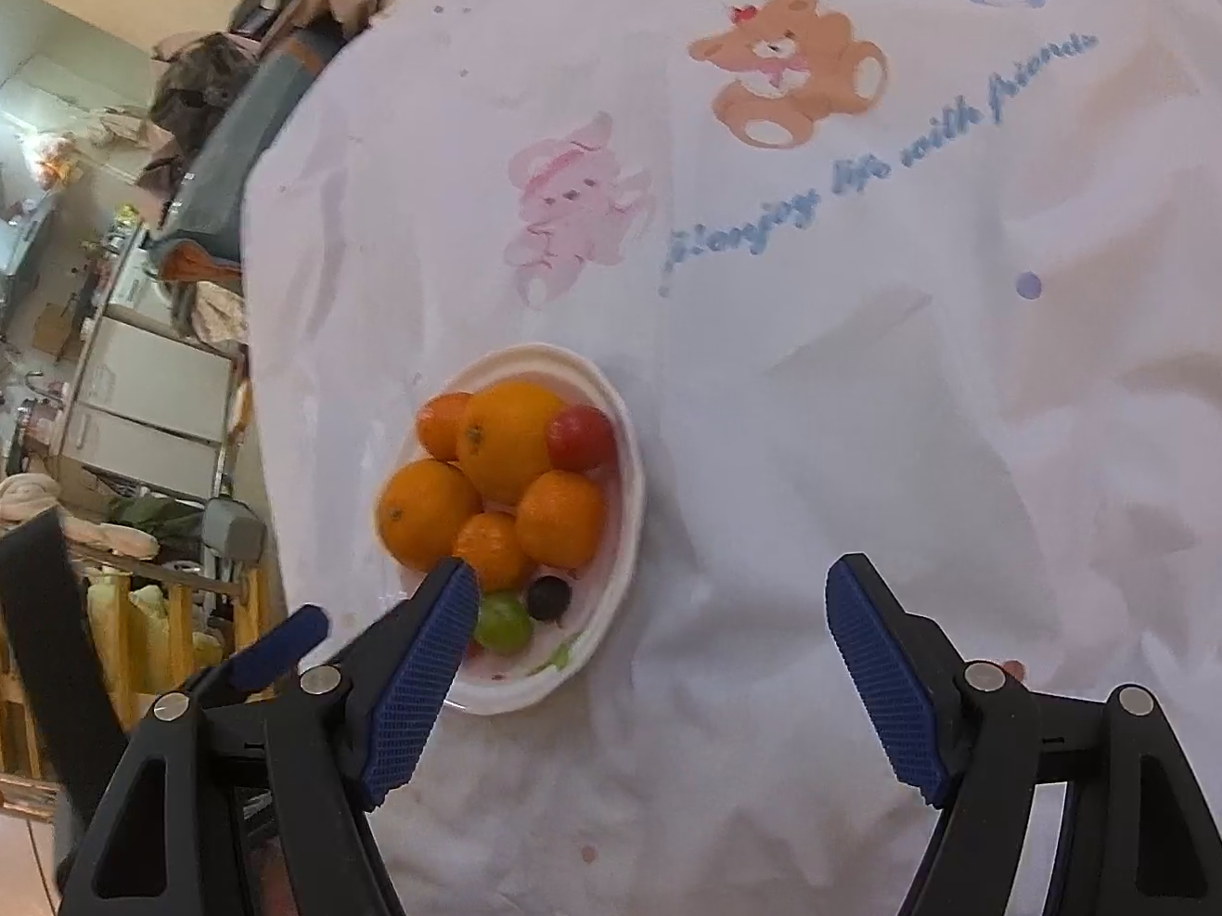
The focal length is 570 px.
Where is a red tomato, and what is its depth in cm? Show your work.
Location: (579, 436)
Endpoints: (547, 441), (614, 435)
Span in pixels = sqrt((614 - 547)**2 + (441 - 435)**2) = 67 px
Physical span ~ 3.0 cm
Depth = focal length * physical span / span in pixels = 570 * 3.0 / 67 = 25.5 cm
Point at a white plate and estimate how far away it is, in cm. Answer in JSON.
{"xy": [491, 683], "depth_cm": 25.5}
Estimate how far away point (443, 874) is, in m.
0.23
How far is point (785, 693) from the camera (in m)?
0.19
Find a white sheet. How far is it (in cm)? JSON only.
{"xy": [1094, 369], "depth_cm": 15.8}
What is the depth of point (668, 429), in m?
0.25
